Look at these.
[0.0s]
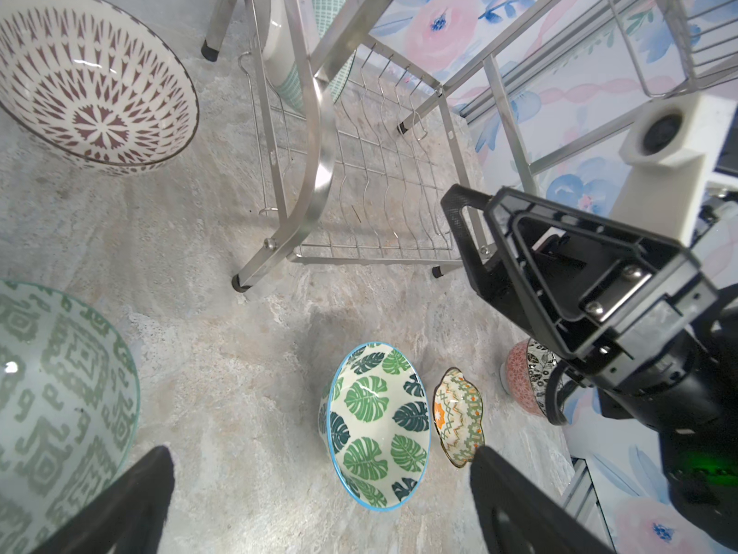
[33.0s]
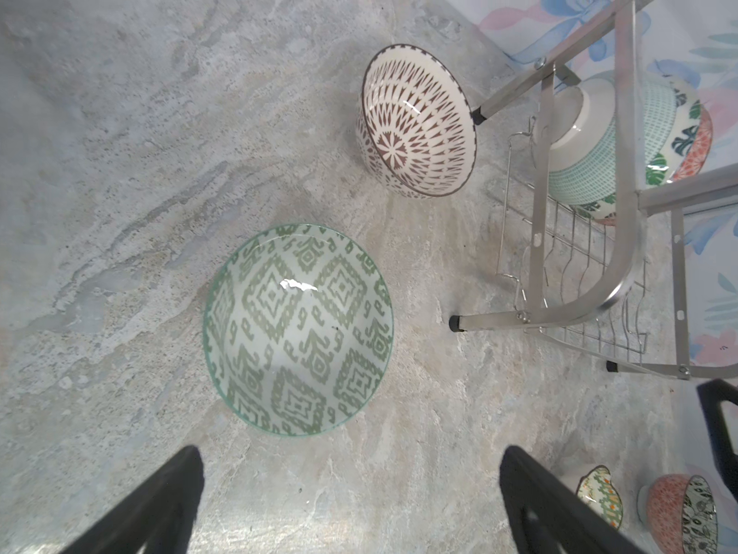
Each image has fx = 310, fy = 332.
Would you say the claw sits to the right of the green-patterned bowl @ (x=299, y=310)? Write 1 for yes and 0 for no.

1

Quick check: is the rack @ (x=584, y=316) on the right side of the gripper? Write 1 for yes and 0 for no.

1

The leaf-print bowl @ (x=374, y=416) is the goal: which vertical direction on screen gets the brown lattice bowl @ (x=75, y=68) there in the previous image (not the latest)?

down

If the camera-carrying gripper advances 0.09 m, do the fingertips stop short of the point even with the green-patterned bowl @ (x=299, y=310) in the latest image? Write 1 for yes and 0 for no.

1

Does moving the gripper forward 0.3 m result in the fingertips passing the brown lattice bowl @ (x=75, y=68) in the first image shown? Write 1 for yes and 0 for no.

1

